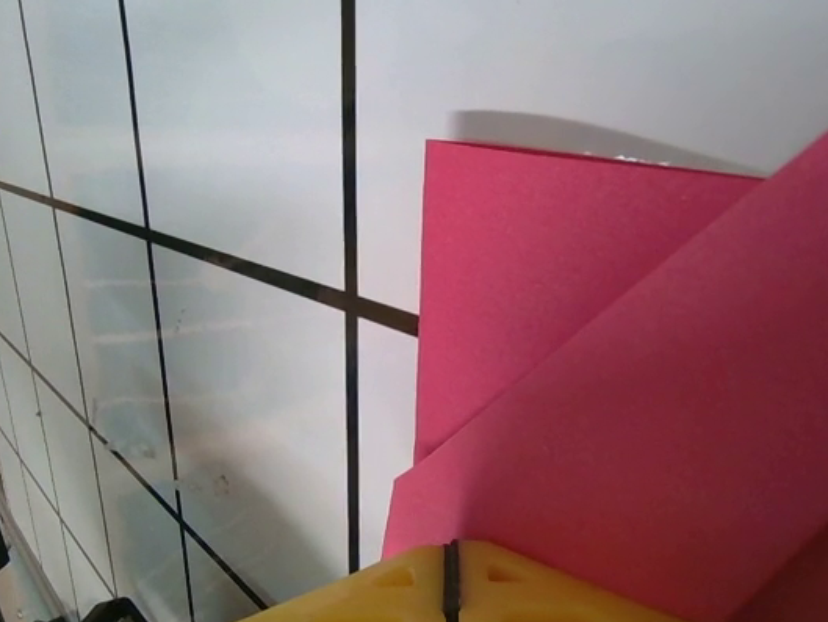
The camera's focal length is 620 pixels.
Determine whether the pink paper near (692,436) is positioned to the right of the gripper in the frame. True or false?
True.
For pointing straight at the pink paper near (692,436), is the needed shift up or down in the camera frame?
Up.
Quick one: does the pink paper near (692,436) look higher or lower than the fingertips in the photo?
Higher.
